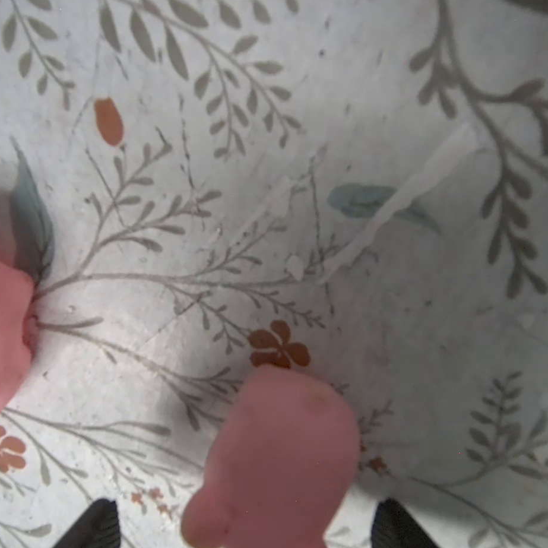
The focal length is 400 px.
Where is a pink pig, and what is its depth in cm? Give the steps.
Pixel: (281, 466)
Endpoints: (211, 446), (343, 498)
Span in pixels = sqrt((343 - 211)**2 + (498 - 446)**2) = 142 px
True span ~ 2.9 cm
Distance from the camera = focal length * true span / span in pixels = 400 * 2.9 / 142 = 8.2 cm
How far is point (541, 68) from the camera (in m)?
0.075
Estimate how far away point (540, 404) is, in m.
0.091
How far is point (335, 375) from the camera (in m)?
0.097
